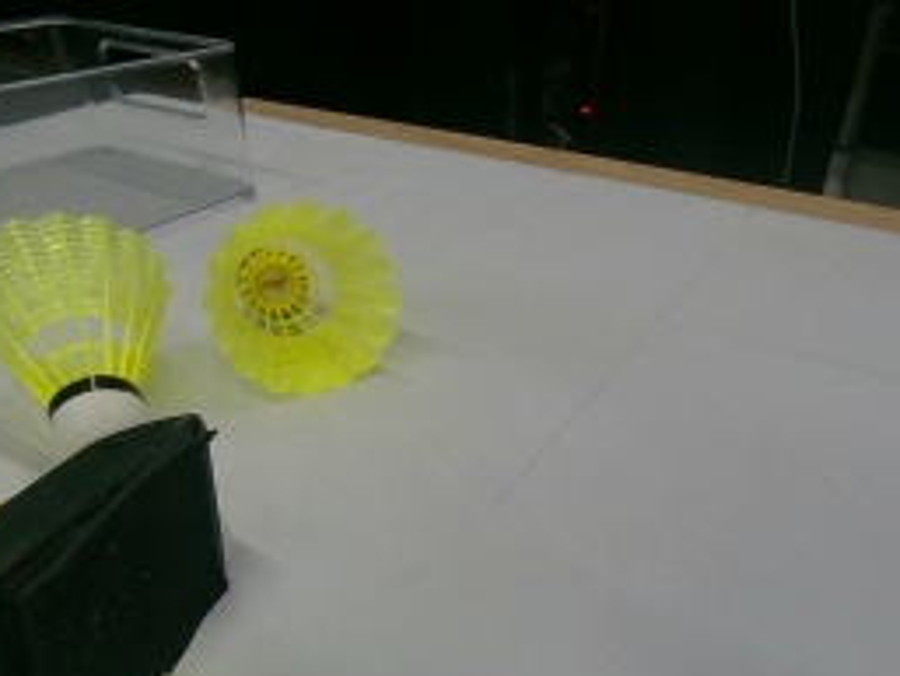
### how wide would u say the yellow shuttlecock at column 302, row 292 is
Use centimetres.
I'd estimate 6cm.

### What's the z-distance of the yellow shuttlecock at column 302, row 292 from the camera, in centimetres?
Close to 27cm.

